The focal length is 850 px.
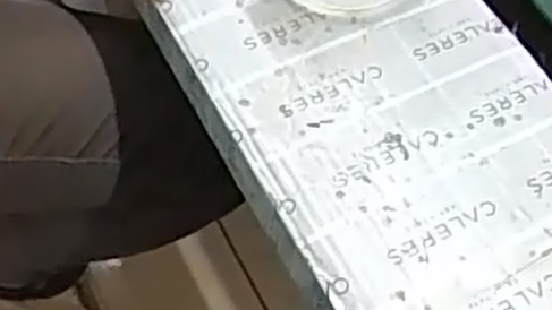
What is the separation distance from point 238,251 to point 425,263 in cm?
80.5

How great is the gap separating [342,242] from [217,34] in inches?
6.52

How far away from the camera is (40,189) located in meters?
0.666

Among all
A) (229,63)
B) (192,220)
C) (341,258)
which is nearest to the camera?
(341,258)

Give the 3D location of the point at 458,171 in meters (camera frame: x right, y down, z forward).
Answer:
(0.107, 0.010, 0.491)

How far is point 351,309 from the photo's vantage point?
448mm

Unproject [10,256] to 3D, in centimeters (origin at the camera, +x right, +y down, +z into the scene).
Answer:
(-24.6, 9.4, 81.6)

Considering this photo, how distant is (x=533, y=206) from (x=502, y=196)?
0.018m

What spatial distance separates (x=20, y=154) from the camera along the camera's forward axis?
637mm

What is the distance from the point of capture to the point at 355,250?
18.34 inches

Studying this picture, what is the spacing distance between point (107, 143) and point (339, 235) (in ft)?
0.799

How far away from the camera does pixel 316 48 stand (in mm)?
539

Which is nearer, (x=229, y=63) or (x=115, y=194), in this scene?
(x=229, y=63)

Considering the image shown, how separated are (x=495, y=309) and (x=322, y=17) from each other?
219 millimetres

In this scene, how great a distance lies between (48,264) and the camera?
81.5 cm

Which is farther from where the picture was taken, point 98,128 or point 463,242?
point 98,128

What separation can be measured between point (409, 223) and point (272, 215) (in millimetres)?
79

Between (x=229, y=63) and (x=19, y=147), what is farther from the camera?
(x=19, y=147)

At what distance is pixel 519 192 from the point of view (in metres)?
0.486

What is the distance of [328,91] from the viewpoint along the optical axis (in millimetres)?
519

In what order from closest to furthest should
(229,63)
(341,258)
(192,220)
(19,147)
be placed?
1. (341,258)
2. (229,63)
3. (19,147)
4. (192,220)

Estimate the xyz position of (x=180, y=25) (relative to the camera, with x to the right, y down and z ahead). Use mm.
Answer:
(-61, -84, 550)

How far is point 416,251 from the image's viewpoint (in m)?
0.463
